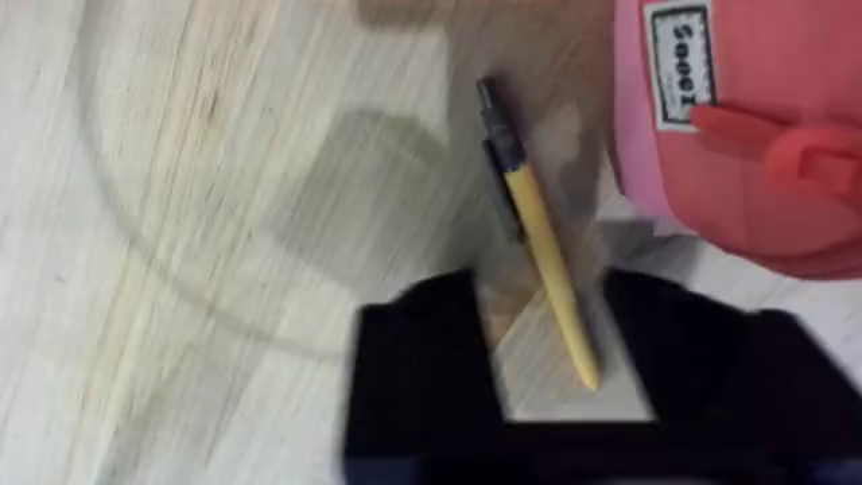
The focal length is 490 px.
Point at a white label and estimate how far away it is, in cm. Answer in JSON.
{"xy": [678, 19], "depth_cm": 12.9}
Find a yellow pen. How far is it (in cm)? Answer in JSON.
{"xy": [504, 146], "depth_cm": 17.5}
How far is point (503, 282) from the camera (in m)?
0.208
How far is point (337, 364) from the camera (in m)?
0.224
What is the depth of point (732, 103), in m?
0.125
